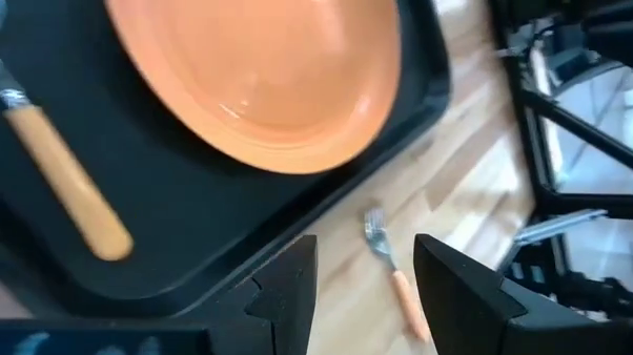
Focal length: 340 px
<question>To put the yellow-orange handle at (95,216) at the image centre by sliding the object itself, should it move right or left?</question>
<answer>Right.</answer>
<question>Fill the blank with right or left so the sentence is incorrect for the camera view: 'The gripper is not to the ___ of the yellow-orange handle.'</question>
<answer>Right.</answer>
